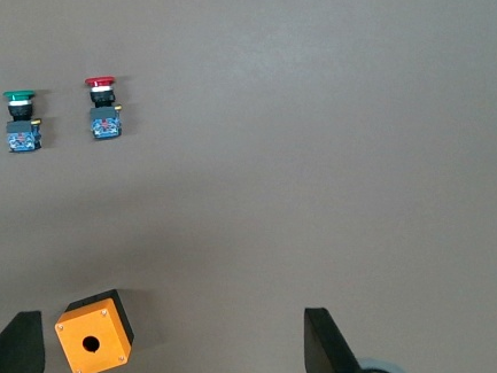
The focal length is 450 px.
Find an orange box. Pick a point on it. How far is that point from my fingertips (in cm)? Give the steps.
Where the fingertips would meet: pixel (174, 317), depth ≈ 16.4 cm
Orange box: pixel (94, 331), depth ≈ 55.8 cm
Ahead = object depth - fingertip depth = 55.8 - 16.4 = 39.4 cm
Right of the fingertips ≈ -12.6 cm
Down from the fingertips ≈ 16.2 cm
Total distance = √(ahead² + right² + down²) = √(39.4² + (-12.6)² + 16.2²) = 44.4 cm
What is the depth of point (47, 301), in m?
0.62
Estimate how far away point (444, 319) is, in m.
0.63
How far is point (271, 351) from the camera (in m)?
0.63
